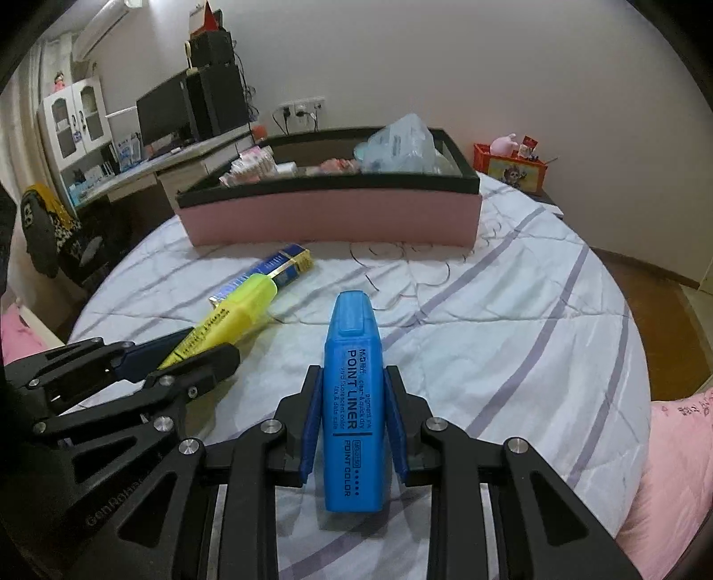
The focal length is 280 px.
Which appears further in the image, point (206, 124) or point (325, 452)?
point (206, 124)

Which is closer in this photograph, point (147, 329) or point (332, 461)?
point (332, 461)

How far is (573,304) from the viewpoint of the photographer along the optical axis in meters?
0.145

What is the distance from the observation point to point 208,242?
249 millimetres

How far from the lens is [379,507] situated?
80 mm

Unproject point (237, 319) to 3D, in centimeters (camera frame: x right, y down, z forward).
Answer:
(-6.1, 0.7, 14.0)

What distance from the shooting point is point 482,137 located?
1.035m

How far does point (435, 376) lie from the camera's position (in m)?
0.127

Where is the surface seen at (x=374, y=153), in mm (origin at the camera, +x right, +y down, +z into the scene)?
(20, -129, 207)

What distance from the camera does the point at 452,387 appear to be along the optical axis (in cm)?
12.2

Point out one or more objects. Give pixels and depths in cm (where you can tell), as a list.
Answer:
- desk (147, 171): 89.7 cm
- dark monitor (163, 111): 98.6 cm
- long pink box (329, 219): 21.1 cm
- pink pillow (677, 468)
- blue highlighter (354, 401): 10.2 cm
- clear plastic pack (401, 145)

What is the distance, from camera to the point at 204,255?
0.234 m

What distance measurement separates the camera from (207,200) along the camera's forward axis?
214mm

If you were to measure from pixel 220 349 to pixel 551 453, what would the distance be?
16.5 cm

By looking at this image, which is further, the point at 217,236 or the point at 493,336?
the point at 217,236

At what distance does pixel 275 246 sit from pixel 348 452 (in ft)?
0.605

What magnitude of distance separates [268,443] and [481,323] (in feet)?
0.421

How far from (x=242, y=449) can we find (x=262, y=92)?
5.174 feet
